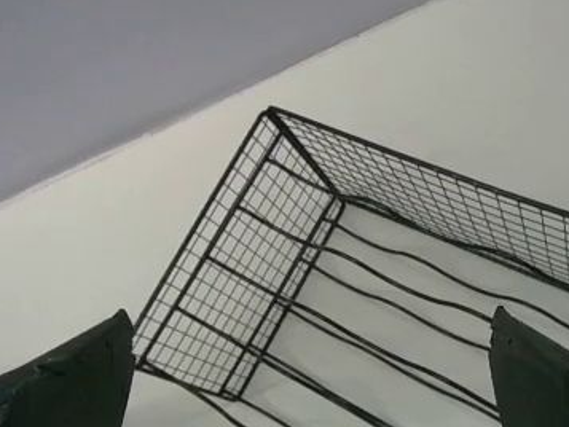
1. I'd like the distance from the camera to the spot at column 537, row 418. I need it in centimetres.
Roughly 10.7 centimetres from the viewpoint.
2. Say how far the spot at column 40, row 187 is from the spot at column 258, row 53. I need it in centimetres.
roughly 30.2 centimetres
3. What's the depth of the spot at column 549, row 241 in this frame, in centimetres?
45.7 centimetres or so.
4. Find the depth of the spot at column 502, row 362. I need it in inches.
About 5.2 inches.
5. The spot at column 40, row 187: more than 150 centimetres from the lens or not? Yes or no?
No.
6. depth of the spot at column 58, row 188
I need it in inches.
Looks like 28.6 inches.
